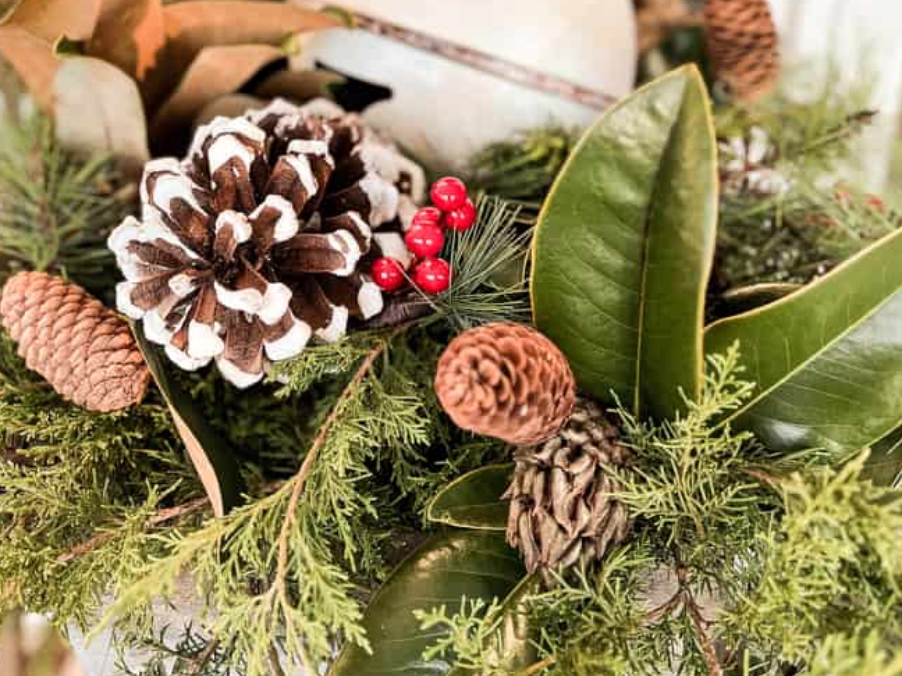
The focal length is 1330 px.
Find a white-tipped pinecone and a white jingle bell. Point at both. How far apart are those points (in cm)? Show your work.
White-tipped pinecone: at (263, 237), depth ~ 43.3 cm
White jingle bell: at (475, 6), depth ~ 52.2 cm
Difference across the image ~ 11.1 cm
Depth difference = 52.2 - 43.3 = 8.9 cm
Distance = sqrt(difference across the image**2 + depth difference**2) = sqrt(11.1**2 + 8.9**2) = 14.2 cm
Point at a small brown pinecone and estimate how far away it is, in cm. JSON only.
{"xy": [570, 494], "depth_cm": 40.8}
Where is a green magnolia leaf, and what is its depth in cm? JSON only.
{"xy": [632, 248], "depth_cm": 41.6}
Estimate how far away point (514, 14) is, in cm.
52.2
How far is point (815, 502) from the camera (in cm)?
37.6
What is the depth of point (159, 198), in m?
0.435
